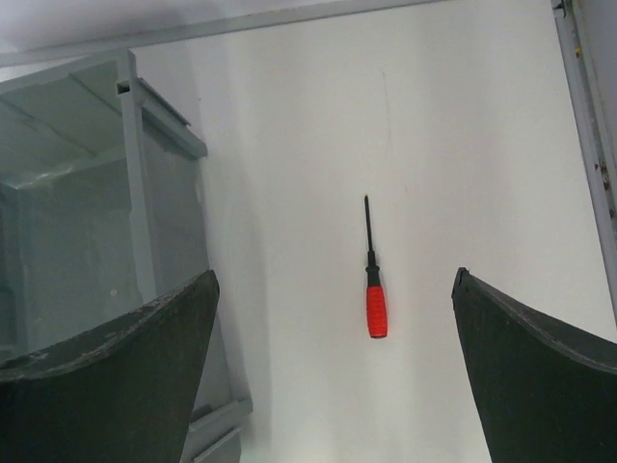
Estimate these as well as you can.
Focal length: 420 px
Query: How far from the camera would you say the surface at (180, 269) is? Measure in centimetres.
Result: It's roughly 43.2 cm from the lens.
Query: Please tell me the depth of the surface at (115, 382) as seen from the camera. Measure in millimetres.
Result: Approximately 81 mm.
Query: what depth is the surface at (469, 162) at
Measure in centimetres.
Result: It's roughly 48.3 cm from the lens.
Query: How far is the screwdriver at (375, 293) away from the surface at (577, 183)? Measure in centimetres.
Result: Approximately 26.7 cm.
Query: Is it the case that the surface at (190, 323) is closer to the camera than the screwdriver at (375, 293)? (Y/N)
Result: Y
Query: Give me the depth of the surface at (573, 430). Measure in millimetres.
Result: About 72 mm.
